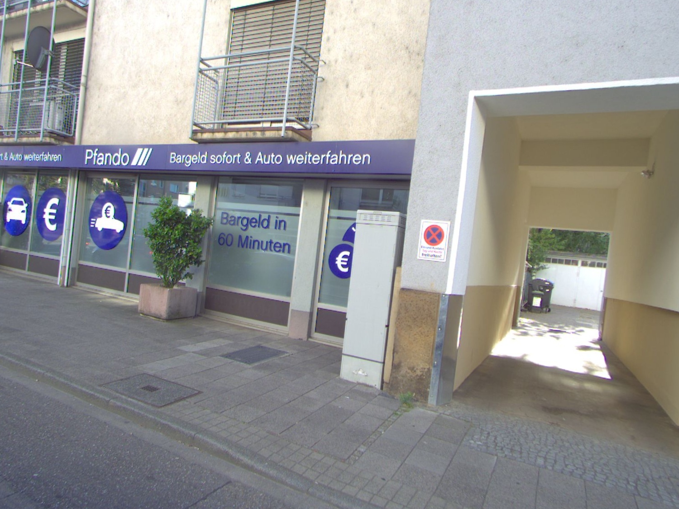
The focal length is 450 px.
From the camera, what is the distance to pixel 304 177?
22.6ft

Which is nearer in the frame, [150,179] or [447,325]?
[447,325]

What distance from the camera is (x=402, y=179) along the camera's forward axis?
245 inches

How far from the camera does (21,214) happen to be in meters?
10.5

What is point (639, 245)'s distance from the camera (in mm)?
8662

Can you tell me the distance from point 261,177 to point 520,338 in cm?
765

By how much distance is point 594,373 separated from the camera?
7550mm

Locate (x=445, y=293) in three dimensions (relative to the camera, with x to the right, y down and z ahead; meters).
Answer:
(1.08, 0.39, 4.62)

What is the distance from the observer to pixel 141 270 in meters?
8.59

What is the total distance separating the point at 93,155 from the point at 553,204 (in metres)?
12.3

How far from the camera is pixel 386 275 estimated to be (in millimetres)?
4926

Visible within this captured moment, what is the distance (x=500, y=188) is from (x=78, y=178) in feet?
27.5

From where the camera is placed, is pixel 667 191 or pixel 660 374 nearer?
pixel 660 374

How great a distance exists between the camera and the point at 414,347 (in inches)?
184

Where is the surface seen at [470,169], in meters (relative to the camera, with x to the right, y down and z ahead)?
(1.32, -0.83, 4.65)

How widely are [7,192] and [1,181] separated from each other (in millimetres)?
457

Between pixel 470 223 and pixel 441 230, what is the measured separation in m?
0.36

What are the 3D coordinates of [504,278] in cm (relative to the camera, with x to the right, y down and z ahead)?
(330, 46, 916)

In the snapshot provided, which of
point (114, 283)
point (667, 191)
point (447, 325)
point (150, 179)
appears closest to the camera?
point (447, 325)

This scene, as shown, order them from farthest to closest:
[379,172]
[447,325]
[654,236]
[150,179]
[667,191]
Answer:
[150,179] > [654,236] > [667,191] > [379,172] > [447,325]

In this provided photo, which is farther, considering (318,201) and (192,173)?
(192,173)

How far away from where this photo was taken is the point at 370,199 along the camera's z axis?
894cm

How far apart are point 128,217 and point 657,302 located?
29.9 feet
